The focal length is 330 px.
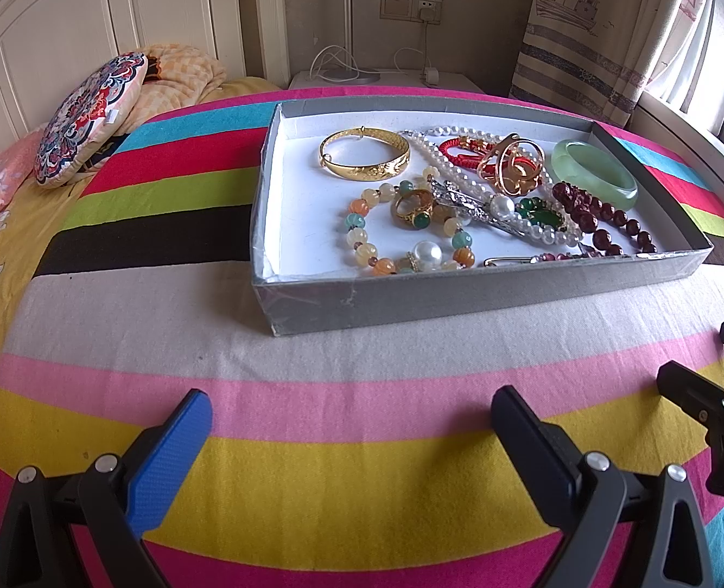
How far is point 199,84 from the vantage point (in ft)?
2.021

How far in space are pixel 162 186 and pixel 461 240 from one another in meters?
0.189

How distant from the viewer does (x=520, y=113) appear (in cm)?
22.8

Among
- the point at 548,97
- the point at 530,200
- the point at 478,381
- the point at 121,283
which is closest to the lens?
the point at 478,381

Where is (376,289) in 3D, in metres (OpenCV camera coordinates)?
(0.005, -0.001, 0.111)

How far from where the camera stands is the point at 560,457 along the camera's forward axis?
0.219 feet

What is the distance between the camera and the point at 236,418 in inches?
4.15

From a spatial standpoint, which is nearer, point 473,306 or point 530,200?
point 473,306

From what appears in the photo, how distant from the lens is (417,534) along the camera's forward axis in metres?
0.084

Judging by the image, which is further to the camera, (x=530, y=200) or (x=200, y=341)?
(x=530, y=200)

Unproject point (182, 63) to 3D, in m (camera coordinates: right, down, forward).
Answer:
(-0.428, -0.566, 0.580)

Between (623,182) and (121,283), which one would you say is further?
(623,182)

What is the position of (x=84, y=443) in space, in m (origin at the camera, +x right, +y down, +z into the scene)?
(-0.112, 0.060, 0.090)

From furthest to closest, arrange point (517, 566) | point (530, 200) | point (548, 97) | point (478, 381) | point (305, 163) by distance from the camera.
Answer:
point (548, 97) > point (305, 163) > point (530, 200) > point (478, 381) > point (517, 566)

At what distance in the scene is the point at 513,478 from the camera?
0.094 metres

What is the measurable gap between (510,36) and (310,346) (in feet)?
3.450

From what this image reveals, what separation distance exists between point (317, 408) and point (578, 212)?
0.558ft

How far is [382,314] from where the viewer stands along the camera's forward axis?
12.3cm

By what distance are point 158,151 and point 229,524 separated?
0.883 ft

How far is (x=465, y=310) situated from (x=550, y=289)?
4.1 centimetres

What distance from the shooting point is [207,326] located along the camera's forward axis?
12.7cm

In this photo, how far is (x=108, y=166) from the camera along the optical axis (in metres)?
0.214

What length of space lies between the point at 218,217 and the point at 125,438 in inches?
4.78
